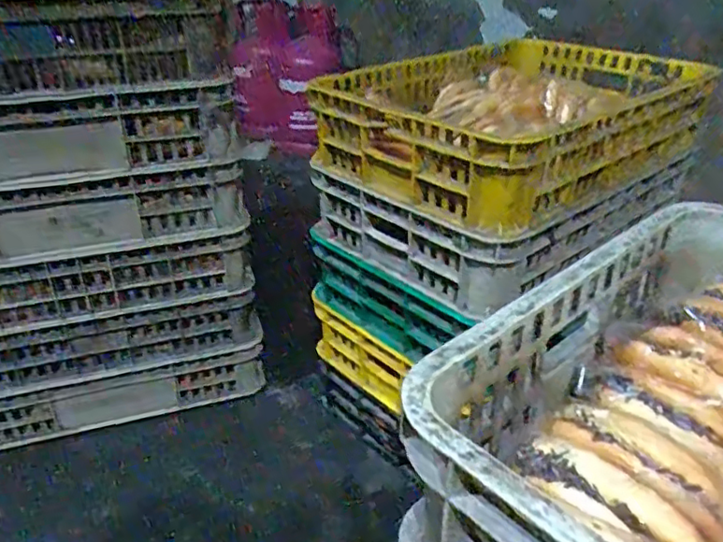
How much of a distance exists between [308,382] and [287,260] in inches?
11.68

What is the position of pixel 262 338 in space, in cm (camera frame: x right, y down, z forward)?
(-21.2, 14.5, 127.8)

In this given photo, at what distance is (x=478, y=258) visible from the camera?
2.709ft

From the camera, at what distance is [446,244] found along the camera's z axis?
83.8 cm

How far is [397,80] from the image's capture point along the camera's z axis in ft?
3.799

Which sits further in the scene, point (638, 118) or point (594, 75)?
point (594, 75)

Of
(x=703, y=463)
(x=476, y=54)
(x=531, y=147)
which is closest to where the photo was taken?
(x=703, y=463)

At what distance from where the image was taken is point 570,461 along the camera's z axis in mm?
371

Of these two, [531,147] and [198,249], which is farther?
[198,249]

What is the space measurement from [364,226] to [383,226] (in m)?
0.030

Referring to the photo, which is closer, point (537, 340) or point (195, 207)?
point (537, 340)

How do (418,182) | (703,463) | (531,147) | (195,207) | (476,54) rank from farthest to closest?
1. (476,54)
2. (195,207)
3. (418,182)
4. (531,147)
5. (703,463)

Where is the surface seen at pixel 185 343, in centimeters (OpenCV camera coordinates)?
(-37.3, 15.3, 126.0)

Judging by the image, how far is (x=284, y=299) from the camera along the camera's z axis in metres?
1.234

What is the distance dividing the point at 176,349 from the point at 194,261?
0.731ft

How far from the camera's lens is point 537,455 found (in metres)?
0.389

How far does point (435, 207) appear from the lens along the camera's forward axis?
83.6 centimetres

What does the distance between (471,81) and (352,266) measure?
1.589ft

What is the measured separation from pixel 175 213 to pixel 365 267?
37.6 cm

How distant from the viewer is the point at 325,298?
1143 mm

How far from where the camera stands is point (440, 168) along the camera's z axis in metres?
0.823

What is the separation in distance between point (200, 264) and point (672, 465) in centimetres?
93.5

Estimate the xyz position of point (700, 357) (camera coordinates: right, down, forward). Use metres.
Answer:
(0.249, 0.064, 0.453)
